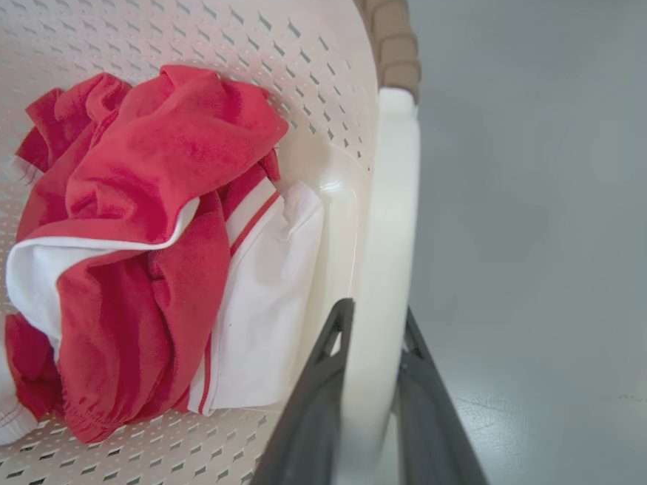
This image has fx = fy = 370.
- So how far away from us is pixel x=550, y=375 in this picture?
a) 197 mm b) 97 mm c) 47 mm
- a
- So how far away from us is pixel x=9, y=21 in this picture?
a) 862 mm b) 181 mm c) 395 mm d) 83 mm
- b
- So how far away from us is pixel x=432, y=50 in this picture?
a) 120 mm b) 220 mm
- b
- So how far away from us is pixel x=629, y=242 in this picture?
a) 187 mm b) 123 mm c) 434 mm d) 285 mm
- a
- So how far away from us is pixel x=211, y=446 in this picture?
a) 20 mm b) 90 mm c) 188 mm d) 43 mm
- c
